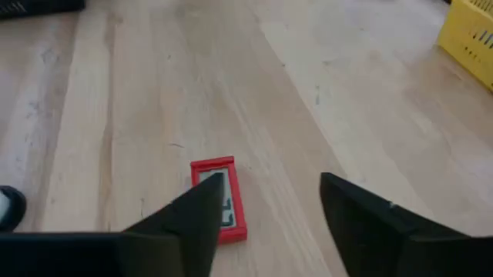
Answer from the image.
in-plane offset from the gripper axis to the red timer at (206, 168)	left: 4.5 centimeters, then down: 3.7 centimeters
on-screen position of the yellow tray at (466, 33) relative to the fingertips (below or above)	above
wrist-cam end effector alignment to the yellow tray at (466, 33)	right: 23.0 centimeters, then up: 6.8 centimeters
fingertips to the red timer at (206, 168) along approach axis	8.2 centimeters
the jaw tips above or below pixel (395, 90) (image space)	below
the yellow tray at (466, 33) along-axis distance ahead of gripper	20.2 centimeters
